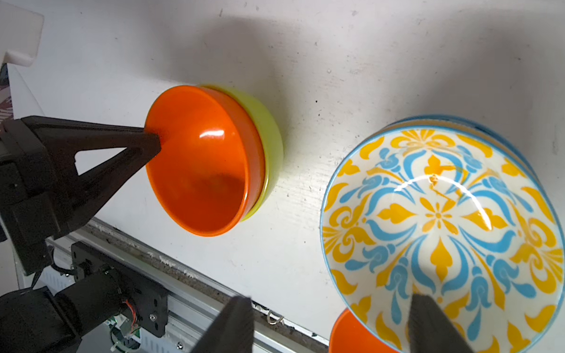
1. distance camera the lime green bowl seen at (271,132)
Answer in cm. Spell it out.
twenty-six centimetres
2. The surface at (438,193) — depth? Answer in cm. Spell it out.
nineteen centimetres
3. Need depth of the surface at (233,189) from the camera. Answer in cm. Spell it out.
twenty-nine centimetres
4. How much farther into the scene does the surface at (211,182) lie than the surface at (190,95)? Answer in cm. Spell it out.
five centimetres
5. I'd like the distance from the camera to the surface at (260,216). Answer in cm. Spell it out.
thirty-four centimetres
6. Find the distance between the surface at (490,152) and the camera. Answer in cm. Spell it out.
thirteen centimetres
7. At what distance from the camera does the surface at (140,99) appear? Answer in cm. Spell it out.
thirty-nine centimetres
